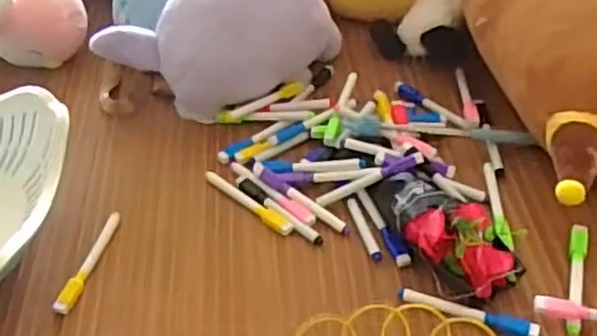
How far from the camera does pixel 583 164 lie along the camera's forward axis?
1.994ft

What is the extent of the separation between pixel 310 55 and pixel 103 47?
23.5 centimetres

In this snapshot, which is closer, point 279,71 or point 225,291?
point 225,291

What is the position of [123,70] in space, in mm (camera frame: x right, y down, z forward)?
(-217, -121, 839)

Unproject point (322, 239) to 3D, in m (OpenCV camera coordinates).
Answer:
(0.022, 0.066, 0.644)

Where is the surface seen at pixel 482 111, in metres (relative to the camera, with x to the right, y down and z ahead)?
(0.196, -0.060, 0.752)

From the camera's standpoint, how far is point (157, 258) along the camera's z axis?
0.631 metres

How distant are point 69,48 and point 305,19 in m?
0.305

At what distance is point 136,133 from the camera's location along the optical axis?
2.499ft

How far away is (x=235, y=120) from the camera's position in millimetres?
749

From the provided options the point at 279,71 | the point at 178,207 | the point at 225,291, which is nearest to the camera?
the point at 225,291

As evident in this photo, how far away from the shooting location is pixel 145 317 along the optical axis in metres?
0.587

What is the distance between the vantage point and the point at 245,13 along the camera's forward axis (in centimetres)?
72.2

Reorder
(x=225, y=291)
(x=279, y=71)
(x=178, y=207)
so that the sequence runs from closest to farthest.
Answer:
(x=225, y=291), (x=178, y=207), (x=279, y=71)

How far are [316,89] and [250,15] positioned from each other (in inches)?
5.19

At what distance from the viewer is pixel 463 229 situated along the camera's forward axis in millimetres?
593

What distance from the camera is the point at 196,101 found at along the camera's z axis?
2.446 ft

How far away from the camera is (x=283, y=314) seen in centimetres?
59.1

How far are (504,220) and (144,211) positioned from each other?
0.342 m

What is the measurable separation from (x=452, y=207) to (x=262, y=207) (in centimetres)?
17.8

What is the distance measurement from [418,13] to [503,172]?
235 mm

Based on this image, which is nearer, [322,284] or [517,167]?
[322,284]

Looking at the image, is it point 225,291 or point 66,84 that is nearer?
point 225,291
